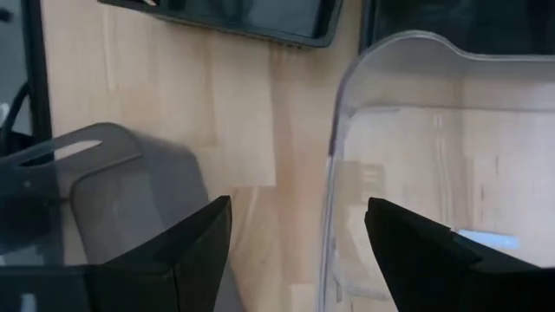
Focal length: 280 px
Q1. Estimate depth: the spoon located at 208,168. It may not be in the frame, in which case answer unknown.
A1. unknown

